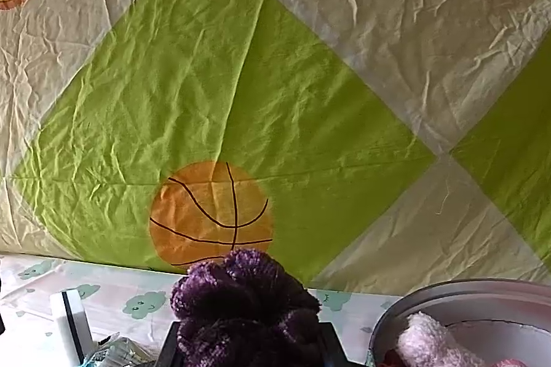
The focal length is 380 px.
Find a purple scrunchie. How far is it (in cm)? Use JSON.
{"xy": [249, 334], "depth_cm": 9.9}
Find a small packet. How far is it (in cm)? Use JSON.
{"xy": [109, 365], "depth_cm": 24.9}
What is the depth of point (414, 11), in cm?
30.2
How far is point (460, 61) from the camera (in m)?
0.31
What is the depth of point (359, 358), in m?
0.31
